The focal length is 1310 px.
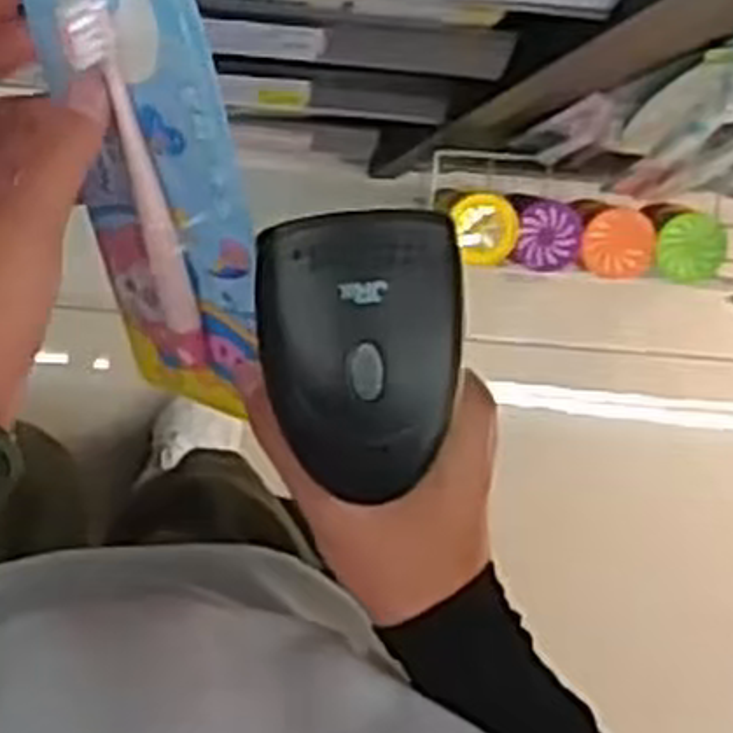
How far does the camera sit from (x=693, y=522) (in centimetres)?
160.5

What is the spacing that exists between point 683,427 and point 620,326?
14.0 centimetres

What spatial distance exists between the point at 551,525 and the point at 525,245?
52.2 centimetres

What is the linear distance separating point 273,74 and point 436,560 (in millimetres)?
685

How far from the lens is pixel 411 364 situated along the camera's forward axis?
1.361ft

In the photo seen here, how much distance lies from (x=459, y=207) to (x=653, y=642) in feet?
2.12

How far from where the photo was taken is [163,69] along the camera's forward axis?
1.330ft

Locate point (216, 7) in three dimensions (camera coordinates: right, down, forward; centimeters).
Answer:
(-10.0, -23.6, 86.4)

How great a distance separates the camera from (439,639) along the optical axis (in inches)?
18.44

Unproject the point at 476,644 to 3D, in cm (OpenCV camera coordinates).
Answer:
(3.8, 9.9, 47.5)

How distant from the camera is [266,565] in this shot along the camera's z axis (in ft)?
2.09

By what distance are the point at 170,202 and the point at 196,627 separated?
152mm

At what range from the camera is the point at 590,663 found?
5.292 ft

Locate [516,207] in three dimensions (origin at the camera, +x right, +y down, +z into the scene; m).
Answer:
(0.135, -0.147, 1.256)

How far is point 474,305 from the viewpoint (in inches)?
62.93

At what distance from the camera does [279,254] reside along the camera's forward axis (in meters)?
0.41

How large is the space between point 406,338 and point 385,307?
1.2 cm

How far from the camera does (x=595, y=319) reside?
5.224 ft
